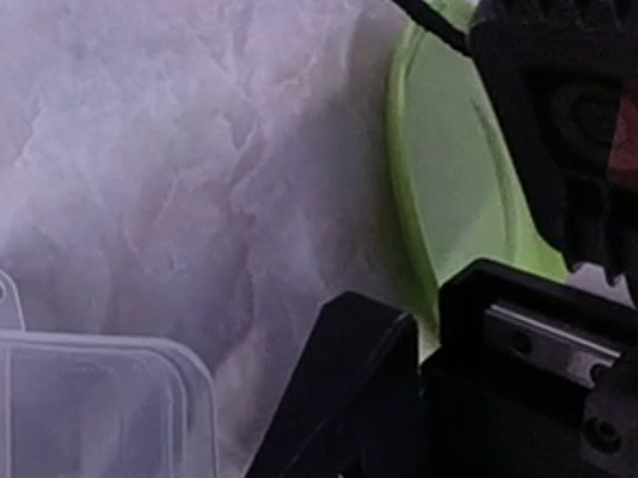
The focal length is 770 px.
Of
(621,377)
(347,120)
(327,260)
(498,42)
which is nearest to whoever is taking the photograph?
(498,42)

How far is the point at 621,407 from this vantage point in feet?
0.412

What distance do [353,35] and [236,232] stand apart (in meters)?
0.097

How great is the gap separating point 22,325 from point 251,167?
80 millimetres

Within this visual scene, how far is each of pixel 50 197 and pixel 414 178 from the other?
142mm

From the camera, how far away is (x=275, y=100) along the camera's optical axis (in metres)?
0.208

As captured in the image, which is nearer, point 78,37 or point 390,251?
point 78,37

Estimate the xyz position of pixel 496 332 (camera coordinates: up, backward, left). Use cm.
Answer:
(-2.0, -16.1, -3.8)

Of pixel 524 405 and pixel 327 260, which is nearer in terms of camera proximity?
pixel 524 405

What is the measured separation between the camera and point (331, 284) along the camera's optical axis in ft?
0.706

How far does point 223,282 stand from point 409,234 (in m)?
0.078

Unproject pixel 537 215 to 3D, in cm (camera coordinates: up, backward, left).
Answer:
(0.4, -11.5, -3.4)

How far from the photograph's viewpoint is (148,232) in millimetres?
162

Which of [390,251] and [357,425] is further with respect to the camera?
[390,251]

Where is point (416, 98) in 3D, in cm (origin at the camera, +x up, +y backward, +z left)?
(4.9, -26.5, -3.5)

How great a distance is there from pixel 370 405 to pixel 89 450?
0.190 feet

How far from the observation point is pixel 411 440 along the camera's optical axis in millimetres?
169

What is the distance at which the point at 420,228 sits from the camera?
236mm

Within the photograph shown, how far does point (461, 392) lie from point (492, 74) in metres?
0.088

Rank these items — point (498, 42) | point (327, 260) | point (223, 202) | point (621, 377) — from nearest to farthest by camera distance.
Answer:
1. point (498, 42)
2. point (621, 377)
3. point (223, 202)
4. point (327, 260)

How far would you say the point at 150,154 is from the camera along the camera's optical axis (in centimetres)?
16.6

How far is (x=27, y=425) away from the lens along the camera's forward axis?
0.456ft

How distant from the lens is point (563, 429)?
0.148 metres
